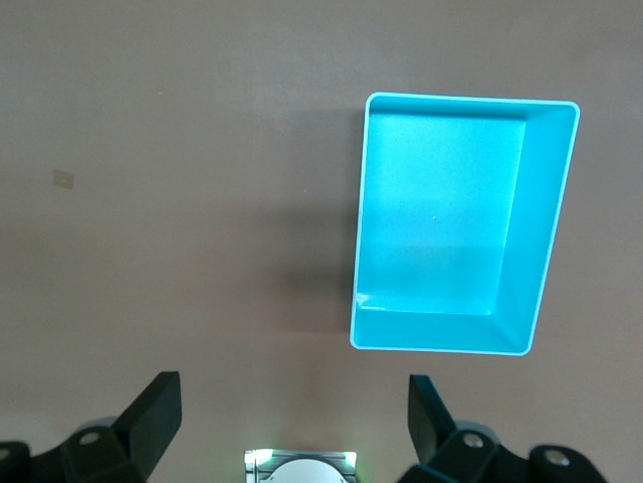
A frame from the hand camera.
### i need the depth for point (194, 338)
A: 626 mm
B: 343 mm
A

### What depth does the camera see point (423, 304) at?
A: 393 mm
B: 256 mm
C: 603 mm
C

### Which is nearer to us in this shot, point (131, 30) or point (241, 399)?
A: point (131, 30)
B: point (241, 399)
A

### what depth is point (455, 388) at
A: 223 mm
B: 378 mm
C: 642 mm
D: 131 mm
C

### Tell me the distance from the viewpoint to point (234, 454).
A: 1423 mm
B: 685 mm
B

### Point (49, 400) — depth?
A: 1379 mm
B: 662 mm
B

